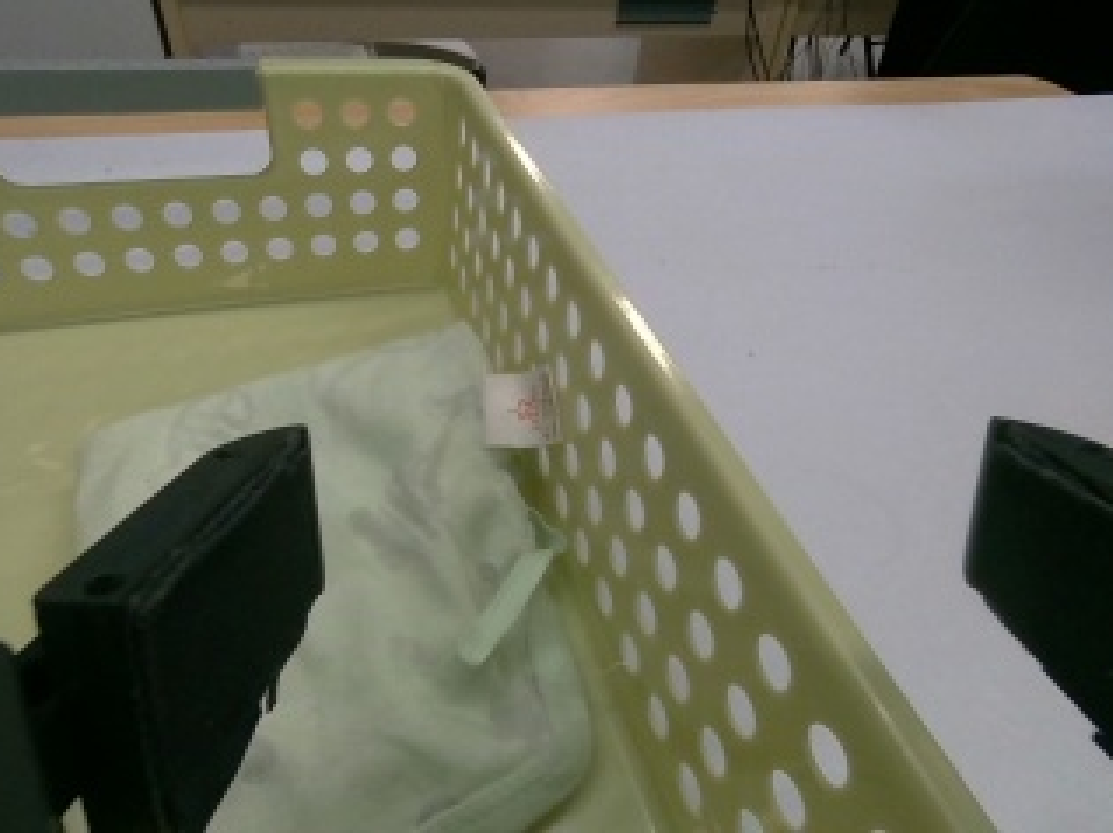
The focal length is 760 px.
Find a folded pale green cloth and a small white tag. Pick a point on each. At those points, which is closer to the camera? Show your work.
Folded pale green cloth: pixel (400, 572), depth ≈ 17.8 cm
Small white tag: pixel (519, 407), depth ≈ 20.4 cm
Comparison: 17.8 < 20.4
Closer to the camera: folded pale green cloth
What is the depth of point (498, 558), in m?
0.191
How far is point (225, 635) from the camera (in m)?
0.071
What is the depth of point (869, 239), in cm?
36.6
